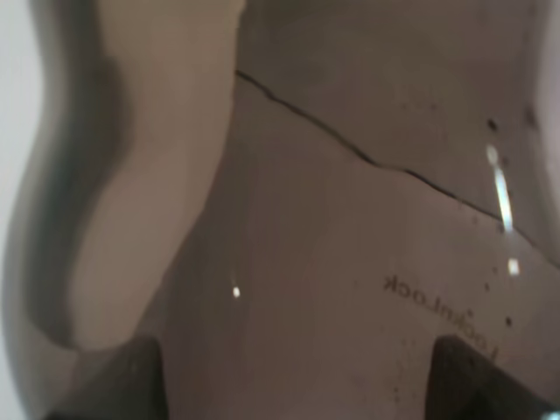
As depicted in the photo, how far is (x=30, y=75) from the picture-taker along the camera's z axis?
0.227m

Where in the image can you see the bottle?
(350, 220)
